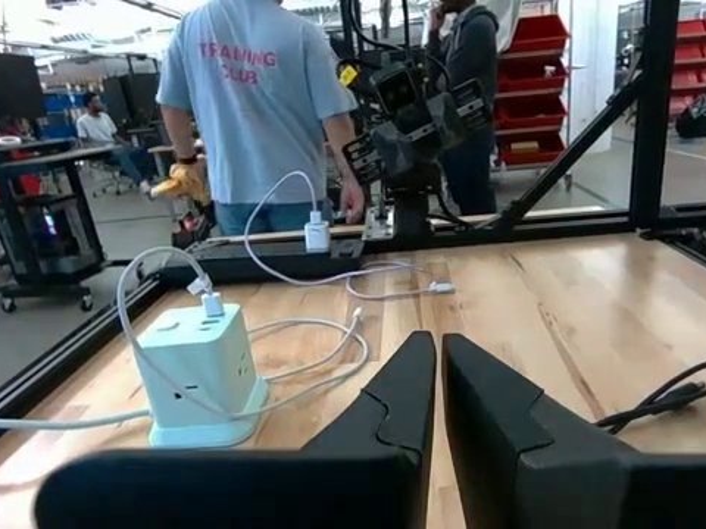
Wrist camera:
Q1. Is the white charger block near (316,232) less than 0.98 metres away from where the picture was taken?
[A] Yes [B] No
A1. A

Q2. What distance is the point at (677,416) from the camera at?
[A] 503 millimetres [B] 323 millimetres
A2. B

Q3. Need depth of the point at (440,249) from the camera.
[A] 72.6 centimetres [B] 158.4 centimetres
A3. A

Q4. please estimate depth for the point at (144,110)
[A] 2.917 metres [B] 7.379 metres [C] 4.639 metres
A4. C

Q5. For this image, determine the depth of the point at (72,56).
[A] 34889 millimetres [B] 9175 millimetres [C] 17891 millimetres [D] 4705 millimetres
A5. D

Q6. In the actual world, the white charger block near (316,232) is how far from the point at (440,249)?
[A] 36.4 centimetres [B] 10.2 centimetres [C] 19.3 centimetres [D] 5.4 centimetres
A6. C

